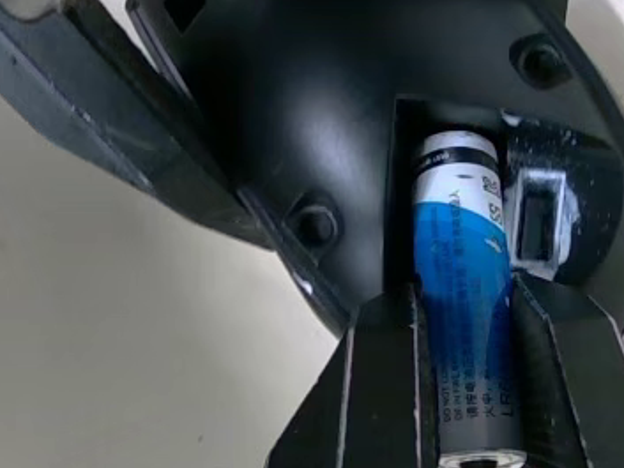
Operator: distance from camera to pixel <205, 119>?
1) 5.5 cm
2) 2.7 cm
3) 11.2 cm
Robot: 3
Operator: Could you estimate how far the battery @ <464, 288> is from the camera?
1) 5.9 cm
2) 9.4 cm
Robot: 2
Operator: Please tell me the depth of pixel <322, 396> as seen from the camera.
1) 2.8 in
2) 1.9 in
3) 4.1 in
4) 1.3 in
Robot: 1
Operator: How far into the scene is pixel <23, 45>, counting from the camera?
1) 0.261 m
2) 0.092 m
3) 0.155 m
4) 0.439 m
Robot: 2
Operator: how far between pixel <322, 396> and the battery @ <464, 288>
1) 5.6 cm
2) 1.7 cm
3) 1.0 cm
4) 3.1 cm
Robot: 4
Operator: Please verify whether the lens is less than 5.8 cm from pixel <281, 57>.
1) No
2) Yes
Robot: 1
